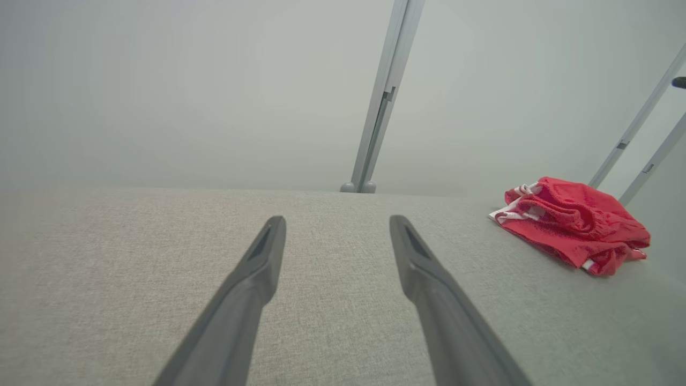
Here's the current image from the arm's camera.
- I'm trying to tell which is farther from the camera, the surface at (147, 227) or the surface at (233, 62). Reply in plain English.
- Between the surface at (147, 227) and the surface at (233, 62), the object deeper in the scene is the surface at (233, 62).
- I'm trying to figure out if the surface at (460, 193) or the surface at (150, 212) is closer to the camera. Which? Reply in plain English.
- Of the surface at (460, 193) and the surface at (150, 212), the one in front from the camera's view is the surface at (150, 212).
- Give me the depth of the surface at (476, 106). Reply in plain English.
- The surface at (476, 106) is at a depth of 28.5 in.
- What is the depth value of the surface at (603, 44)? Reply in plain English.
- From the look of it, the surface at (603, 44) is 28.0 in from the camera.
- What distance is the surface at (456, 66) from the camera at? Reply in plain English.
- The surface at (456, 66) sits 25.6 in from the camera.
